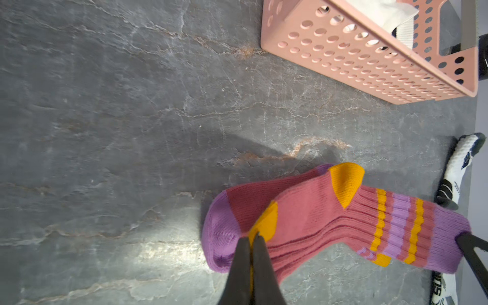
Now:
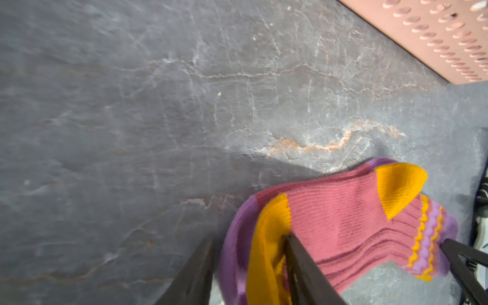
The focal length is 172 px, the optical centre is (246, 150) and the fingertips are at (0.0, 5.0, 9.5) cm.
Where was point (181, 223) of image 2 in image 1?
[176, 207]
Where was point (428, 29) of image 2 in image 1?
[350, 73]
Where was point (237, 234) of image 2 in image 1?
[213, 218]
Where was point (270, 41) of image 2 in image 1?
[233, 90]
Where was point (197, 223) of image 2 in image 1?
[186, 207]
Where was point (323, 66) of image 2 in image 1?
[274, 102]
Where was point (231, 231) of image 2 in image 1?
[209, 215]
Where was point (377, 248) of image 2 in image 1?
[333, 231]
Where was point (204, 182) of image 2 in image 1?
[191, 181]
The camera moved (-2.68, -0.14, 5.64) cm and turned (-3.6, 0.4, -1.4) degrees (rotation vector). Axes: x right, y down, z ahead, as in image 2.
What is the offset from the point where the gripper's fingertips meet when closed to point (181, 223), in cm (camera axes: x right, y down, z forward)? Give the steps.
Same point in image 1: (176, 207)
Lens distortion: small
Corrected for the turn = (176, 207) rotated by (3.6, -0.4, 1.4) degrees = (175, 194)
Parallax in y = 194 − 223 = -29 px
Pixels from centre = 194 − 150 = 44 px
Depth = (focal length × move down − pixels from centre × move ahead) / parallax = (172 × (-0.14) − 44 × 5.64) / (-29) = (-24.08 − 248.16) / (-29) = -272.24 / (-29) = 9.4 cm
Right of the camera ≈ -3.5 cm
Down from the camera ≈ 3.7 cm
Offset = (right, down, depth) − fingertips = (-3.5, 3.7, 9.4) − (0.0, 5.0, 9.5) = (-3.5, -1.3, -0.1) cm
Would the fingertips close on that exact spot? maybe
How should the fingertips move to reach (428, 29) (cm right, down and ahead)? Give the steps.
Same point in image 1: (350, 73)
Lens distortion: small
Corrected for the turn = (350, 73) rotated by (3.6, -0.4, 1.4) degrees = (354, 63)
Parallax in x = 354 − 428 = -74 px
Pixels from centre = 354 − 246 = 108 px
Depth = (focal length × move right − pixels from centre × move ahead) / parallax = (172 × (-2.68) − 108 × 5.64) / (-74) = (-460.96 − 609.12) / (-74) = -1070.08 / (-74) = 14.5 cm
Right of the camera ≈ 15.5 cm
Down from the camera ≈ -9.6 cm
Offset = (right, down, depth) − fingertips = (15.5, -9.6, 14.5) − (0.0, 5.0, 9.5) = (15.5, -14.6, 5.0) cm
Would the fingertips close on that exact spot? no
